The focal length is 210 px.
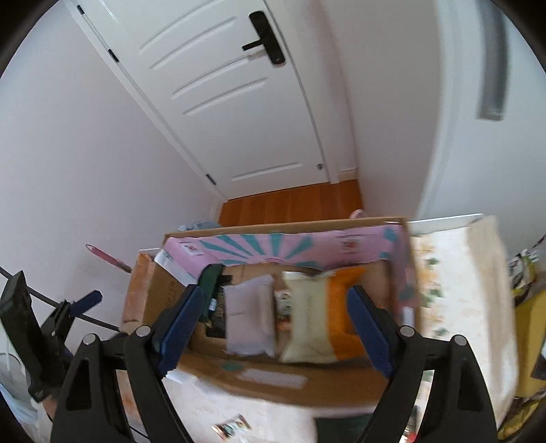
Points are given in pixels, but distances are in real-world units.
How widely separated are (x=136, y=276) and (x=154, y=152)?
2.828ft

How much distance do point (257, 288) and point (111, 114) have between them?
1.07m

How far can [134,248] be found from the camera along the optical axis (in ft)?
2.73

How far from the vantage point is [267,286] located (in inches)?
10.28

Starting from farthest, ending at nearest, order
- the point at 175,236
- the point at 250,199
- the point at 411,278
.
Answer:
the point at 250,199, the point at 175,236, the point at 411,278

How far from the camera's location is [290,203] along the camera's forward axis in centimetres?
133.8

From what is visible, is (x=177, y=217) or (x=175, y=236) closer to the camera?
(x=175, y=236)

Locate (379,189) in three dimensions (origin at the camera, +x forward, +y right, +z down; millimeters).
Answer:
(576, 326, -134)

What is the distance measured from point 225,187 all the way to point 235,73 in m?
0.83

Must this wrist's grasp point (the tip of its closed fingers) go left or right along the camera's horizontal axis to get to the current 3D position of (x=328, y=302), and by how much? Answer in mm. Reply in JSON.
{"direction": "right", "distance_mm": 55}

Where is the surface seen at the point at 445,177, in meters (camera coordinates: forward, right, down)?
(0.190, 0.215, -0.069)

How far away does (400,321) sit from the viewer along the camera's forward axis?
0.575 ft

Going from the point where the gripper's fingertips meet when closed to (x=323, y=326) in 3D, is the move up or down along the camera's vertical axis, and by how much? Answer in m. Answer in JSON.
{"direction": "down", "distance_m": 0.057}

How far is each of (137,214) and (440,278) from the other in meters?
1.11

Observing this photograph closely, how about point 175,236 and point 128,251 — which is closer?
point 175,236

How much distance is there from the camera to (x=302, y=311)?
21.2 cm

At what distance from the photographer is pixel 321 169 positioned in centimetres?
121.6

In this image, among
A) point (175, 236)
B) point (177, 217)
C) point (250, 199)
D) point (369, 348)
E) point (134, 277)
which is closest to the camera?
point (369, 348)

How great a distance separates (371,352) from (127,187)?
1076 millimetres

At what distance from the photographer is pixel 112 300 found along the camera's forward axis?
0.67 m

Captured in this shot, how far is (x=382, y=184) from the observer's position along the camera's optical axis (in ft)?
1.73

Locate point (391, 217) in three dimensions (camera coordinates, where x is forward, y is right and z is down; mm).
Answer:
(175, 111, -14)

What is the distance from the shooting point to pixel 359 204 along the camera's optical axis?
1158 millimetres

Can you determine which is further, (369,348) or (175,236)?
(175,236)

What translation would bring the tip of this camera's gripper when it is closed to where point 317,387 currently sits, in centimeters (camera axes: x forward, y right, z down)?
(1.7, 3.8, 10.2)

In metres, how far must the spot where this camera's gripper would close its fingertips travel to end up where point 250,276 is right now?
0.18

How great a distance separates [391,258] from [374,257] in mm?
22
